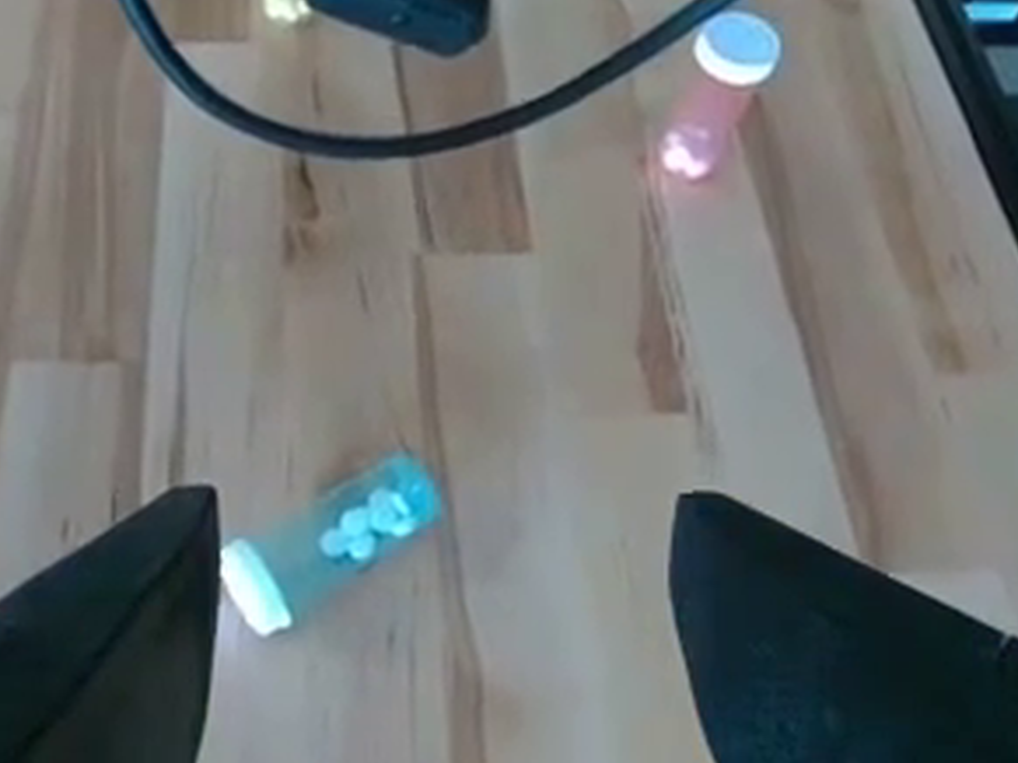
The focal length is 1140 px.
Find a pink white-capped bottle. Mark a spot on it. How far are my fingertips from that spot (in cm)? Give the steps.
Where the fingertips would meet: pixel (469, 547), depth: about 11.0 cm
Pink white-capped bottle: pixel (743, 47), depth: about 37.6 cm
Ahead = object depth - fingertip depth = 37.6 - 11.0 = 26.6 cm
Right of the fingertips: about 11.6 cm
Down from the fingertips: about -12.0 cm
Total distance = sqrt(ahead^2 + right^2 + down^2) = sqrt(26.6^2 + 11.6^2 + (-12.0)^2) = 31.4 cm
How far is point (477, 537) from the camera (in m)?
0.347
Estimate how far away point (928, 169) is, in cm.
43.4
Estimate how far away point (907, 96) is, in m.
0.454
